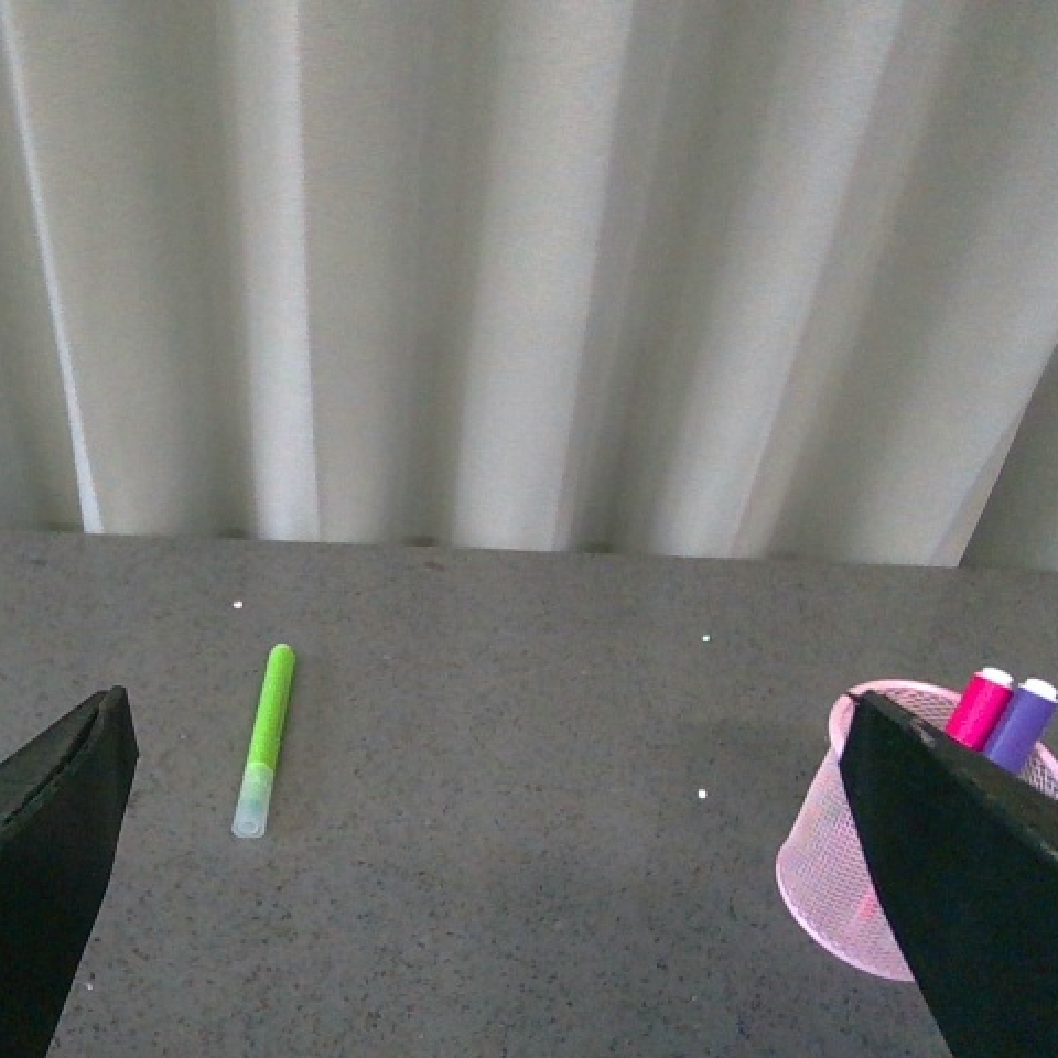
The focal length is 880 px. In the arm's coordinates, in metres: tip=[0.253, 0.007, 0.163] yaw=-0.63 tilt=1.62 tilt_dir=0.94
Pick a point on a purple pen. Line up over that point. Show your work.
Purple pen: at (1030, 706)
Where the gripper would land: below the picture
Error right in the picture: about 0.230 m
Error up in the picture: about 0.178 m
Picture right, in the arm's axes = (cos(yaw), sin(yaw)) = (cos(-0.63), sin(-0.63)) = (0.808, -0.589)
Picture up, in the arm's axes = (-sin(yaw), cos(yaw)) = (0.589, 0.808)
Move = error right * picture right + error up * picture up = 0.230 * (0.808, -0.589) + 0.178 * (0.589, 0.808) = (0.291, 0.008) m
Target = tip + move = (0.253, 0.007) + (0.291, 0.008) = (0.544, 0.015) m
Distance to move = sqrt(0.291^2 + 0.008^2) = 0.291 m
Lined up before the move (within 0.02 m)? 0.291 >= 0.02, so no
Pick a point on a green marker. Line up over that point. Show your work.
Green marker: at (252, 814)
Where the gripper would land: below the picture
Error right in the picture: about -0.073 m
Error up in the picture: about 0.245 m
Picture right, in the arm's axes = (cos(yaw), sin(yaw)) = (cos(-0.63), sin(-0.63)) = (0.808, -0.589)
Picture up, in the arm's axes = (-sin(yaw), cos(yaw)) = (0.589, 0.808)
Move = error right * picture right + error up * picture up = -0.073 * (0.808, -0.589) + 0.245 * (0.589, 0.808) = (0.085, 0.241) m
Target = tip + move = (0.253, 0.007) + (0.085, 0.241) = (0.338, 0.248) m
Distance to move = sqrt(0.085^2 + 0.241^2) = 0.256 m
Lined up before the move (within 0.02 m)? 0.256 >= 0.02, so no
